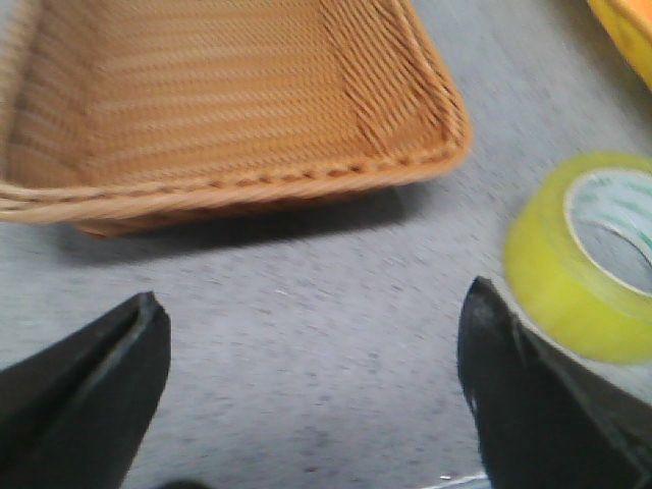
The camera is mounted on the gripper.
What is the distance between the camera and the spot at pixel (514, 373)? Measure in mm.
=> Somewhere near 89mm.
What is the distance between the camera and the spot at pixel (293, 449)? Measure in mm.
=> Somewhere near 224mm.
What is the distance between the camera and the spot at pixel (136, 412)? Measure in mm.
=> Somewhere near 92mm.
What is the distance between the camera and the spot at pixel (49, 464)? Measure in mm.
=> Somewhere near 68mm.
What is the distance between the camera and the spot at pixel (183, 146)? Measure in mm.
=> Somewhere near 309mm.
What is the distance between the camera and the spot at pixel (259, 328)? Measure in mm.
=> Somewhere near 255mm.
